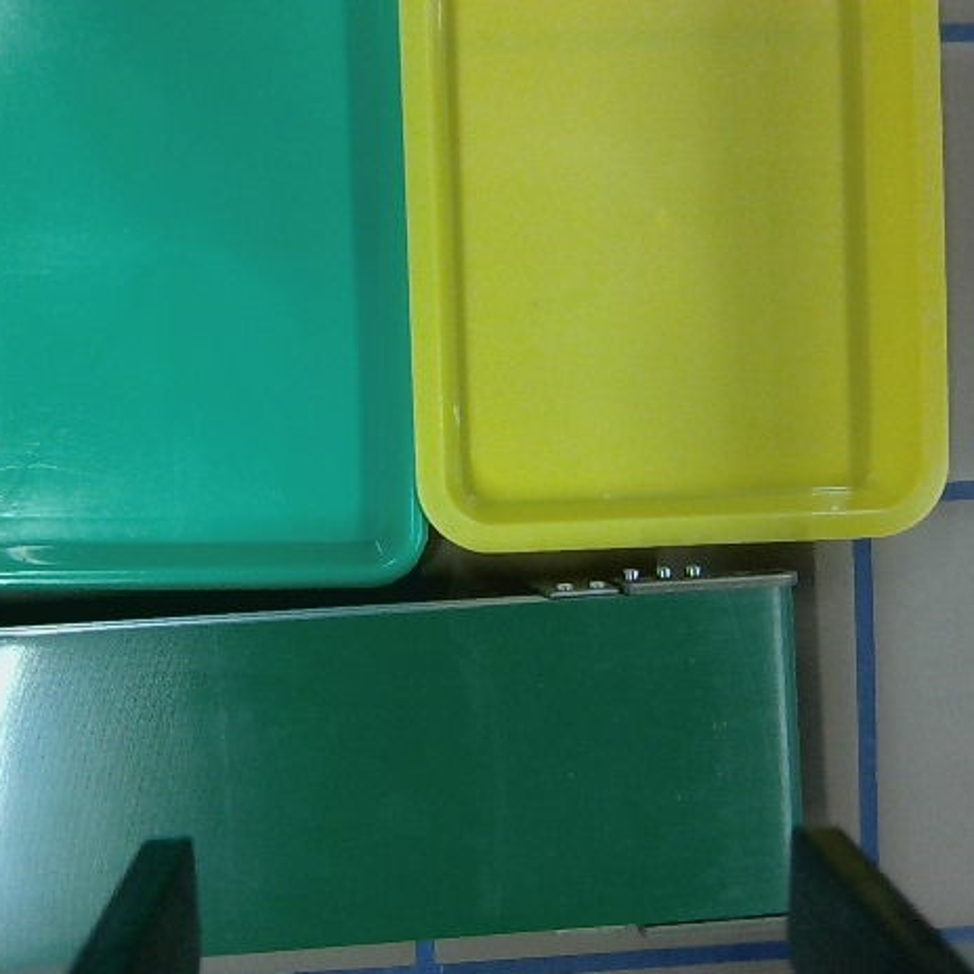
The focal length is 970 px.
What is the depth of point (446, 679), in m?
0.435
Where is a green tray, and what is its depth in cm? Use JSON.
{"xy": [154, 330], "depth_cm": 49.2}
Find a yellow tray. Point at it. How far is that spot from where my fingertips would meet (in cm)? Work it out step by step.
Where the fingertips would meet: at (487, 862), depth ≈ 16.0 cm
Yellow tray: at (676, 246), depth ≈ 50.4 cm
Forward = object depth − fingertip depth = 50.4 − 16.0 = 34.4 cm
Right of the fingertips ≈ 12.2 cm
Down from the fingertips ≈ -19.1 cm
Distance = √(forward² + right² + down²) = √(34.4² + 12.2² + (-19.1)²) = 41.2 cm
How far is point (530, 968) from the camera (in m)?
0.512
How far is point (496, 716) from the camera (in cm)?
43.6
